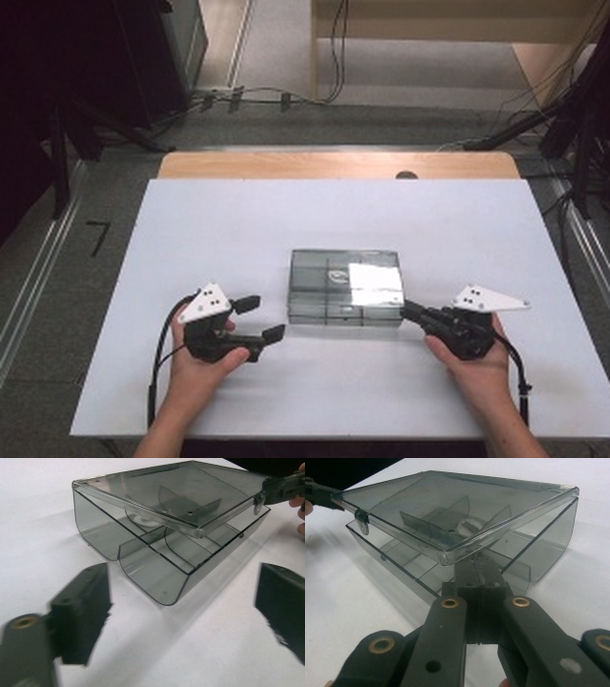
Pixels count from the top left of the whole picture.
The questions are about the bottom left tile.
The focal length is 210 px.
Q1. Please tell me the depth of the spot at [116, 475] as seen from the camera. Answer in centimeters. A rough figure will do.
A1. 20 cm

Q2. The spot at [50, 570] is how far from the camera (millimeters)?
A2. 163 mm

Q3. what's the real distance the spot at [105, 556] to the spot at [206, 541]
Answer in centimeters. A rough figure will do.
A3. 12 cm

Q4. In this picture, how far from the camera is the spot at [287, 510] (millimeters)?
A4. 378 mm

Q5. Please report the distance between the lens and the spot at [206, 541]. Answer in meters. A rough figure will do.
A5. 0.24 m

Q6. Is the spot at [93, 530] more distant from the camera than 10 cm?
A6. Yes

